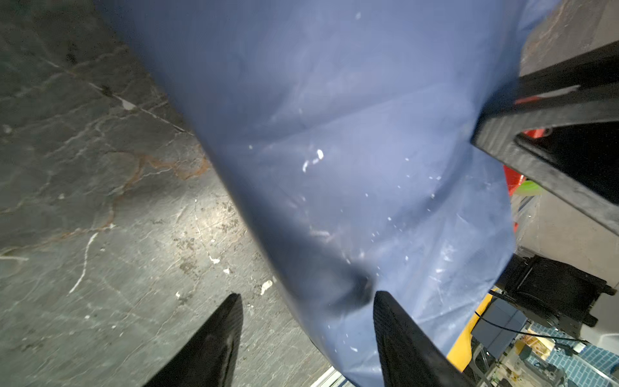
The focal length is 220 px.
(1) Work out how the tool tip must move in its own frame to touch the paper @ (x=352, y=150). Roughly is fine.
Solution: right: 1 cm; up: 7 cm; back: 0 cm
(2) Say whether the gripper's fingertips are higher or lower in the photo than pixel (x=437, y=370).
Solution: higher
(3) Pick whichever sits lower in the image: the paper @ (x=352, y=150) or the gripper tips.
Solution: the gripper tips
